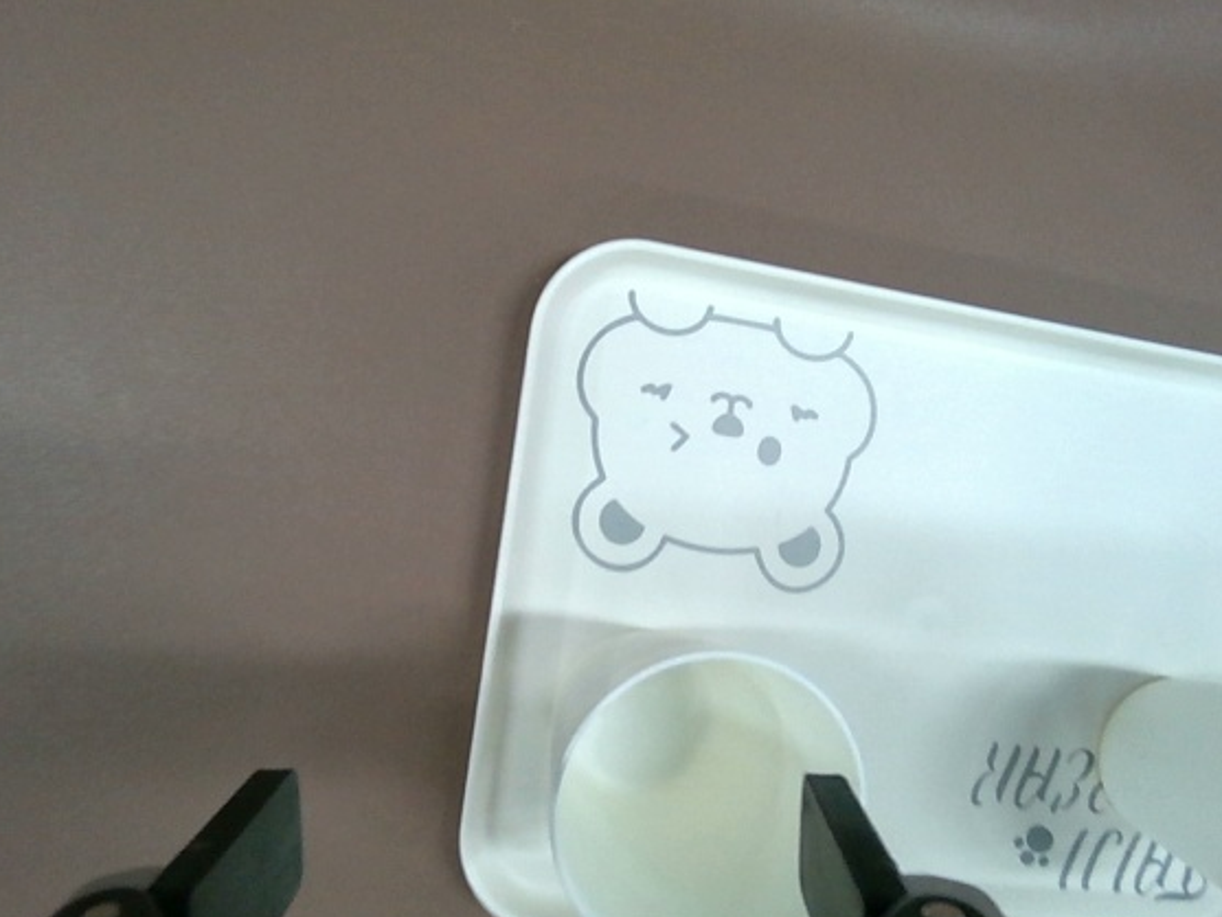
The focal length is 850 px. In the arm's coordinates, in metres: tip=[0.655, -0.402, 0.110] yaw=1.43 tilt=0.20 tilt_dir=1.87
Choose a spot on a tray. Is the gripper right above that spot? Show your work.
Tray: at (532, 687)
Spot straight below the gripper: (512, 695)
Error right in the image ≈ 0.007 m
Error up in the image ≈ 0.002 m
Image right, in the arm's axes = (cos(yaw), sin(yaw)) = (cos(1.43), sin(1.43)) = (0.140, 0.990)
Image up, in the arm's axes = (-sin(yaw), cos(yaw)) = (-0.990, 0.140)
Move = error right · image right + error up · image up = 0.007 · (0.140, 0.990) + 0.002 · (-0.990, 0.140) = (-0.001, 0.007) m
Target = tip + move = (0.655, -0.402) + (-0.001, 0.007) = (0.654, -0.395) m
Length of the move = √((-0.001)² + 0.007²) = 0.007 m
Lined up (within 0.02 m)? 0.007 < 0.02, so yes
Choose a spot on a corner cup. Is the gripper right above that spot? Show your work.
Corner cup: at (700, 810)
Spot straight below the gripper: (512, 695)
Error right in the image ≈ 0.060 m
Error up in the image ≈ -0.041 m
Image right, in the arm's axes = (cos(yaw), sin(yaw)) = (cos(1.43), sin(1.43)) = (0.140, 0.990)
Image up, in the arm's axes = (-sin(yaw), cos(yaw)) = (-0.990, 0.140)
Move = error right · image right + error up · image up = 0.060 · (0.140, 0.990) + (-0.041) · (-0.990, 0.140) = (0.049, 0.054) m
Target = tip + move = (0.655, -0.402) + (0.049, 0.054) = (0.704, -0.348) m
Length of the move = √(0.049² + 0.054²) = 0.073 m
Lined up (within 0.02 m)? 0.073 ≥ 0.02, so no
